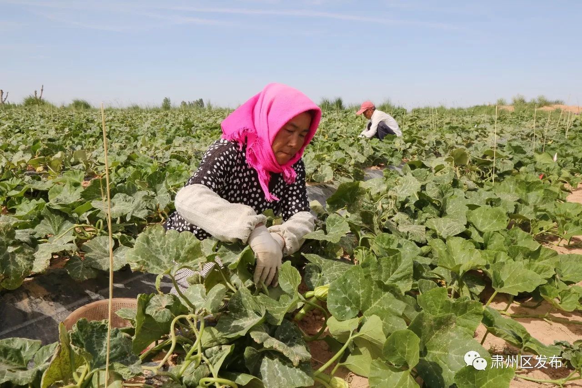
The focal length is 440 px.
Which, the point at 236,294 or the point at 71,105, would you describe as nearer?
the point at 236,294

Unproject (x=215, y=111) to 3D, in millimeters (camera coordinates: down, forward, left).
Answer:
(-3329, 17766, 3063)

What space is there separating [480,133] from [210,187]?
7674 mm

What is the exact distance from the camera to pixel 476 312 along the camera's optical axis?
1470 millimetres

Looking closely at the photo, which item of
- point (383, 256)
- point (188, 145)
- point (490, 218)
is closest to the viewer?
point (383, 256)

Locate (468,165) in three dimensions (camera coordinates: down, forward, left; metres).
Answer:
(-0.30, 4.63, -1.87)

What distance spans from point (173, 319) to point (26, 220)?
52.1 inches

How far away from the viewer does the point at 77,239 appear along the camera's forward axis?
7.86 feet

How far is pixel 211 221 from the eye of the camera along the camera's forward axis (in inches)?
71.6

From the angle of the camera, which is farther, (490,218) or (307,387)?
(490,218)

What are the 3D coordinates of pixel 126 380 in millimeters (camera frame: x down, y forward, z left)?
(488, 1152, 433)

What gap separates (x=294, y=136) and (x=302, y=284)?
2.85ft

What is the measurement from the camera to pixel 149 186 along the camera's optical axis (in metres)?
2.90

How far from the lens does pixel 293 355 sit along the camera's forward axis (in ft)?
4.27

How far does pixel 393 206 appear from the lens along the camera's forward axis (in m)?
2.86

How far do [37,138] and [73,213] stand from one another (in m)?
3.94

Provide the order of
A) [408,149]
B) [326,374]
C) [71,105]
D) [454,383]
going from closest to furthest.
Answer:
[454,383], [326,374], [408,149], [71,105]

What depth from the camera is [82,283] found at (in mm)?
2014

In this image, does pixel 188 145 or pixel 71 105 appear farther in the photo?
pixel 71 105

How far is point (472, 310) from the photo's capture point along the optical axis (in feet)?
4.84

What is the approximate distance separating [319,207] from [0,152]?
3282 millimetres

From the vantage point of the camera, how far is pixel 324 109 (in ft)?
56.5

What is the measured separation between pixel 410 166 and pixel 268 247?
116 inches
